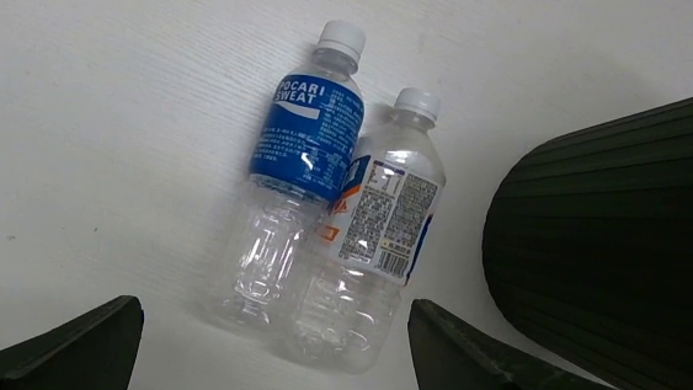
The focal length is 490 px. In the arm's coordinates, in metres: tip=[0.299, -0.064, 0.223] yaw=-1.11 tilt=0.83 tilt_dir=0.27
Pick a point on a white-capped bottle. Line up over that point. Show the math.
White-capped bottle: at (355, 271)
Spot straight below the gripper: (224, 255)
Error right in the image: about 0.079 m
Error up in the image: about -0.007 m
Image right, in the arm's axes = (cos(yaw), sin(yaw)) = (cos(-1.11), sin(-1.11)) = (0.445, -0.896)
Image up, in the arm's axes = (-sin(yaw), cos(yaw)) = (0.896, 0.445)
Move = error right * image right + error up * image up = 0.079 * (0.445, -0.896) + (-0.007) * (0.896, 0.445) = (0.029, -0.074) m
New position = tip + move = (0.299, -0.064) + (0.029, -0.074) = (0.328, -0.138) m
Distance to move = sqrt(0.029^2 + (-0.074)^2) = 0.079 m
Lined up before moving (within 0.02 m)? 0.079 >= 0.02, so no
